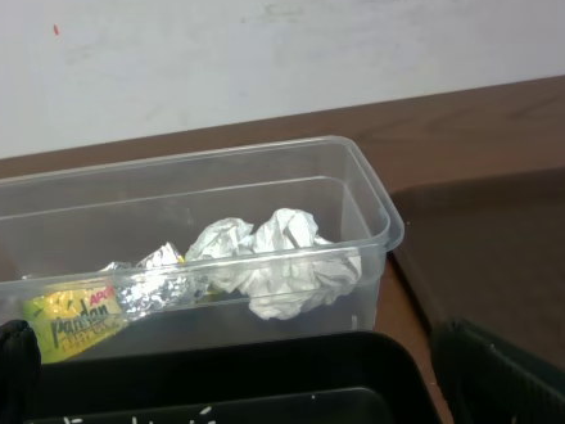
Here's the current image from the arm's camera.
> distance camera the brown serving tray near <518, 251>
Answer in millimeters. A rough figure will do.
324
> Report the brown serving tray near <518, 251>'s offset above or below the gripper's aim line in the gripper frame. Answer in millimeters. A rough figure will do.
down by 111
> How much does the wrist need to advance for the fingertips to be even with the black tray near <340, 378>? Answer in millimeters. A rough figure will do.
104
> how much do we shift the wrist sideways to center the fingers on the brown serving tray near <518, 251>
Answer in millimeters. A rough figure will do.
right by 225
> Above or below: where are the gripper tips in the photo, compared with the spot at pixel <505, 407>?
above
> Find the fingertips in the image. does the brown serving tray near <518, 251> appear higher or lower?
higher
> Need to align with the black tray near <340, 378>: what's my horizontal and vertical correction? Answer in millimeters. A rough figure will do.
right by 66, down by 136
